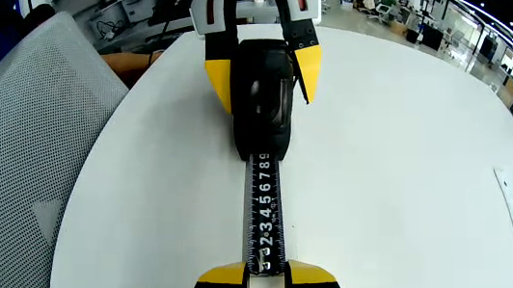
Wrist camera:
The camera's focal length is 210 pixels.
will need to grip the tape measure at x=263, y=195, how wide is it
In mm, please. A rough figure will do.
about 23 mm
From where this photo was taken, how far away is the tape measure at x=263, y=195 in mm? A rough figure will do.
about 142 mm
